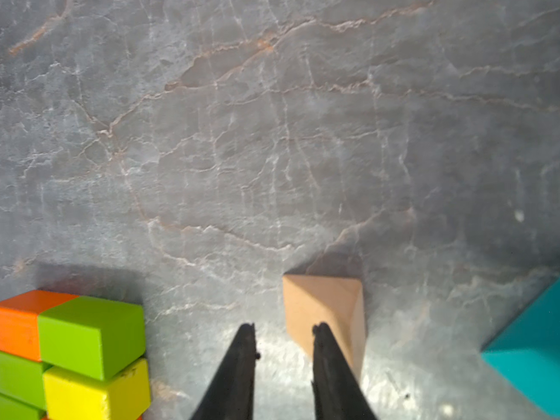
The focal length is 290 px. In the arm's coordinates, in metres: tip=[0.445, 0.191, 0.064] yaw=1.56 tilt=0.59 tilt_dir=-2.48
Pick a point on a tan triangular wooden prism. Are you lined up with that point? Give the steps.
Tan triangular wooden prism: at (319, 299)
Going straight down, the gripper lands at: (311, 301)
Offset right in the image ≈ 0.004 m
Offset up in the image ≈ 0.001 m
Image right, in the arm's axes = (cos(yaw), sin(yaw)) = (cos(1.56), sin(1.56)) = (0.011, 1.000)
Image up, in the arm's axes = (-sin(yaw), cos(yaw)) = (-1.000, 0.011)
Move = offset right × image right + offset up × image up = 0.004 × (0.011, 1.000) + 0.001 × (-1.000, 0.011) = (-0.001, 0.004) m
Target = tip + move = (0.445, 0.191) + (-0.001, 0.004) = (0.444, 0.195) m
Distance to move = √((-0.001)² + 0.004²) = 0.004 m
Lined up (within 0.02 m)? 0.004 < 0.02, so yes
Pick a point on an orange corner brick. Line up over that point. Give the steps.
Orange corner brick: at (12, 315)
Going straight down, the gripper lands at: (311, 301)
Offset right in the image ≈ -0.211 m
Offset up in the image ≈ -0.039 m
Image right, in the arm's axes = (cos(yaw), sin(yaw)) = (cos(1.56), sin(1.56)) = (0.011, 1.000)
Image up, in the arm's axes = (-sin(yaw), cos(yaw)) = (-1.000, 0.011)
Move = offset right × image right + offset up × image up = -0.211 × (0.011, 1.000) + (-0.039) × (-1.000, 0.011) = (0.037, -0.211) m
Target = tip + move = (0.445, 0.191) + (0.037, -0.211) = (0.482, -0.020) m
Distance to move = √(0.037² + (-0.211)²) = 0.214 m
Lined up to begin with (within 0.02 m)? 0.214 ≥ 0.02, so no
